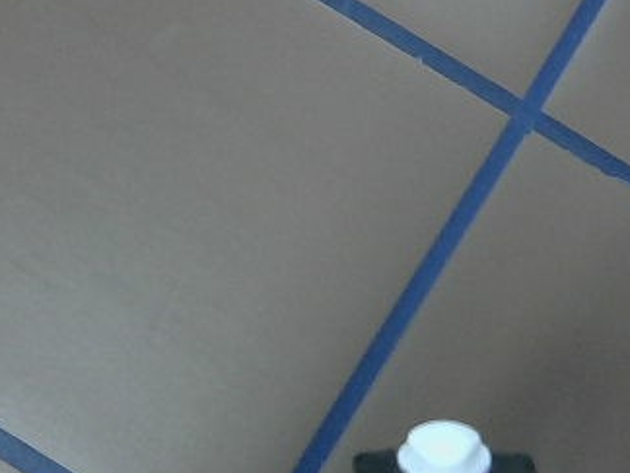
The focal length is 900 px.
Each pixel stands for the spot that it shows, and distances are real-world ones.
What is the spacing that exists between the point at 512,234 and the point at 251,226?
0.12 meters

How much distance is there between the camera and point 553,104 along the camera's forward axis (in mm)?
409

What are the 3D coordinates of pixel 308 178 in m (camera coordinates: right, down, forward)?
(-0.003, -0.026, 0.401)

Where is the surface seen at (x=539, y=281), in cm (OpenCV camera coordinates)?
(10.0, 2.0, 39.8)

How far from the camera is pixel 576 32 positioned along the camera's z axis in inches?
16.30

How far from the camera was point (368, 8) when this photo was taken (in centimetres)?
41.3

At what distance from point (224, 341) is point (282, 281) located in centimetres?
3.5

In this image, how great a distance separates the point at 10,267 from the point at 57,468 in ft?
0.28

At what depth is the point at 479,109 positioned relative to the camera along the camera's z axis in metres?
0.41

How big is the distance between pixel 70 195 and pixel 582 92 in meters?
0.23

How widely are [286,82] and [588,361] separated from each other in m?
0.18

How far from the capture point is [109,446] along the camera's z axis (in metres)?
0.38

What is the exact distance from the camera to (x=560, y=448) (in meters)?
0.39

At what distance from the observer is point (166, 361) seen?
38.9 cm

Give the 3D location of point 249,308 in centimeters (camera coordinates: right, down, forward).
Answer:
(-2.8, 3.1, 39.3)

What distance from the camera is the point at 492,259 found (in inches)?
15.68

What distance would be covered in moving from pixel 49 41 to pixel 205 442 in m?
0.19

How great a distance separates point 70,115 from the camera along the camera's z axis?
40.2 centimetres
